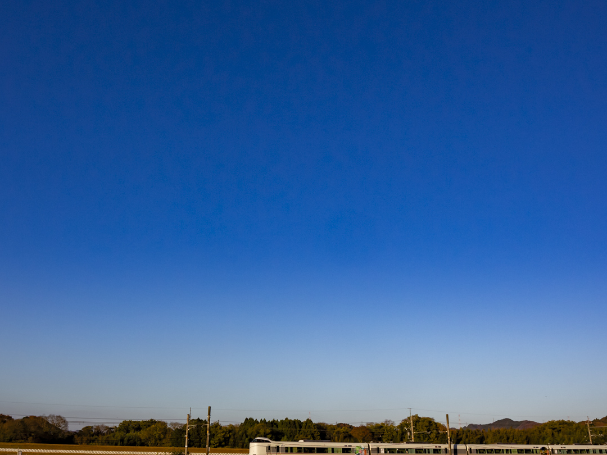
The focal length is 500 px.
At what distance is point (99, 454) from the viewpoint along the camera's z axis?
69707 mm

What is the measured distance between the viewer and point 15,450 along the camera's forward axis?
68667 millimetres

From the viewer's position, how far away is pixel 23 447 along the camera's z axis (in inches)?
2950

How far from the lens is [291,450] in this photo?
194ft
